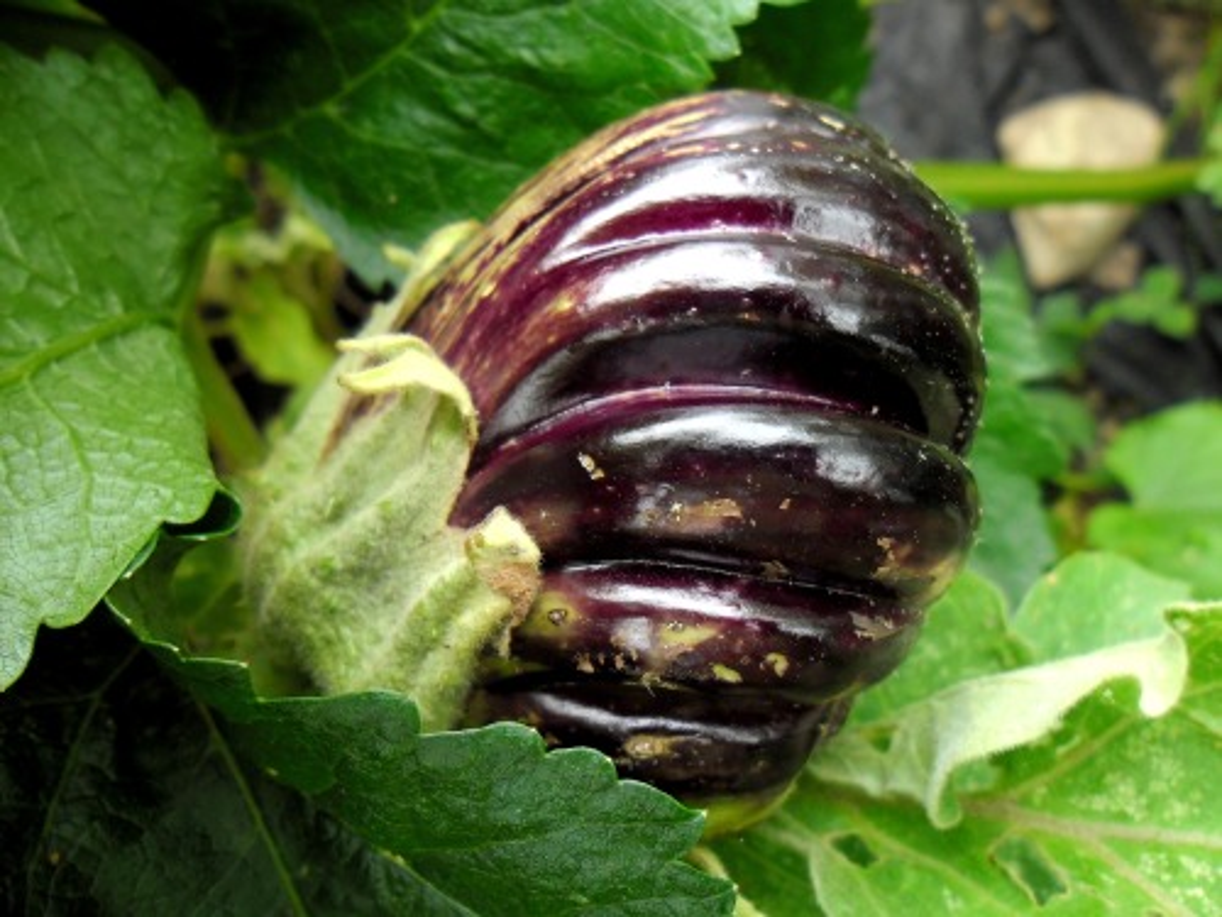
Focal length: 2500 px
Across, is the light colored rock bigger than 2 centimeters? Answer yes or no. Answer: Yes.
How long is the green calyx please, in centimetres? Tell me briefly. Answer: About 6.5 centimeters, I think.
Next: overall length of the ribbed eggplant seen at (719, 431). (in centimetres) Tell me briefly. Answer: close to 9.7 centimeters
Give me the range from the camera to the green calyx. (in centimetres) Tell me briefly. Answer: About 35.3 centimeters from the camera.
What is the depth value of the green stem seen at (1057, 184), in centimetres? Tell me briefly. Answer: I'd say 55.7 centimeters.
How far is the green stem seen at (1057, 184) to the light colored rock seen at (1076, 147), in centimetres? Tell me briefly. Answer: They're about 13.9 centimeters apart.
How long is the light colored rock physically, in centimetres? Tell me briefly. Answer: Around 5.6 centimeters long.
